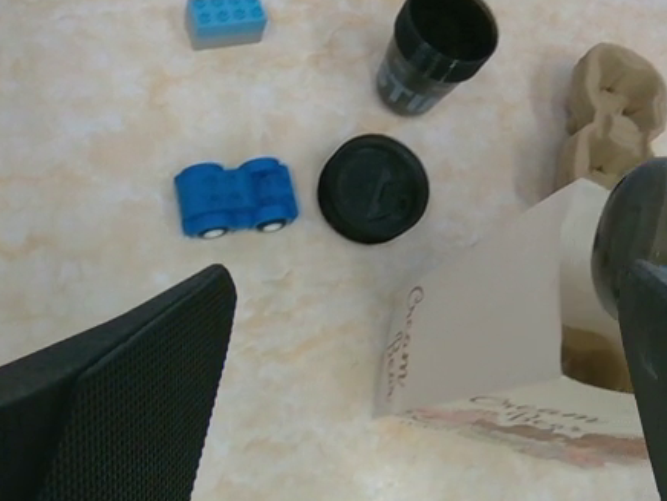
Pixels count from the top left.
[request] How far away is the paper bag near [502, 320] from the hand's fingertips? Use cm.
[reply] 24.6 cm.
[request] Would lining up on the blue toy car near [240, 198] mean heading right? Yes or no?
[reply] No.
[request] Which direction and how far sideways to align the fingertips with the black lid near [372, 190]? Use cm.
[reply] 4.7 cm to the left.
